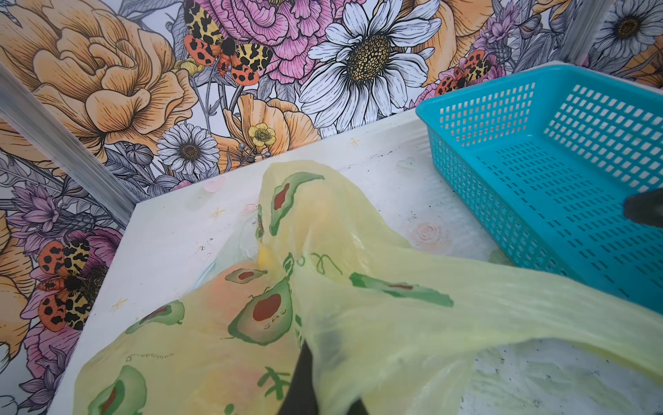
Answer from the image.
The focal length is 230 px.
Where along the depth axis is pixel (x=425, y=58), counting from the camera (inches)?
21.4 inches.

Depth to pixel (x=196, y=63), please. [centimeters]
43.9 centimeters.

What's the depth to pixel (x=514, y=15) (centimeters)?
53.6 centimeters.

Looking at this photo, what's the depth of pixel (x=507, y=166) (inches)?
15.7 inches.

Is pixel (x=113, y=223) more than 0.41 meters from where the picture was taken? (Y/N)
Y.

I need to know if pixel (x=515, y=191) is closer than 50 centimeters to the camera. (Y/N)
Y.

